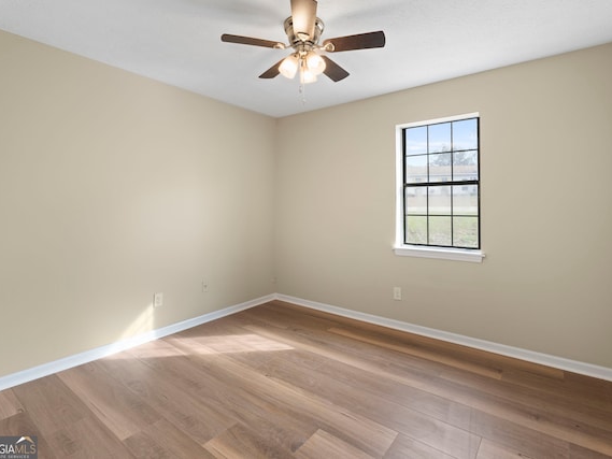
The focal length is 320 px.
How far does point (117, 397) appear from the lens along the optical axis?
7.13 feet

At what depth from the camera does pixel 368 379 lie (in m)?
2.38

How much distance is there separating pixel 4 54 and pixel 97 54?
1.85 feet

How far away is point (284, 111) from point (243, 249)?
72.9 inches

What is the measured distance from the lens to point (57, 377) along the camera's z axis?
242 centimetres

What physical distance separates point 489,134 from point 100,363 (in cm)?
387

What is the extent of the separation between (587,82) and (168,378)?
12.8 ft

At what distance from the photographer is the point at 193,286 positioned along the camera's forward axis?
3486 millimetres

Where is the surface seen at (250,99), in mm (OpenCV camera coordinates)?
(-629, -1472, 3578)

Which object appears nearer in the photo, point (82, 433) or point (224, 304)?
point (82, 433)

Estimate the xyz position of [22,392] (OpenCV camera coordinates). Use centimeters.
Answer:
(-197, 113, 223)

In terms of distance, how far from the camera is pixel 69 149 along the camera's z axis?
8.42 feet

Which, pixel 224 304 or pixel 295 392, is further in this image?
pixel 224 304

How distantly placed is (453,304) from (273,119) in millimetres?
3232

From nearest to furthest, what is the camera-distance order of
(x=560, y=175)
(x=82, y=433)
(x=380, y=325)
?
(x=82, y=433), (x=560, y=175), (x=380, y=325)

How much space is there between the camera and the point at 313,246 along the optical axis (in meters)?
4.07

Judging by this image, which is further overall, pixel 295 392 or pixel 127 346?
pixel 127 346

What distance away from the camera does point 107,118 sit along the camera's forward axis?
9.07 feet

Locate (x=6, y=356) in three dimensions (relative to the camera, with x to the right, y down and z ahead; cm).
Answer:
(-213, 91, 230)

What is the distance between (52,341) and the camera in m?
2.51

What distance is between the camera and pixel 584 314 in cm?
240

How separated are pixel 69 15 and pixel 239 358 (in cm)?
275

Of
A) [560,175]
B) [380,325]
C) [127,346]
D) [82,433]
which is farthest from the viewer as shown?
[380,325]
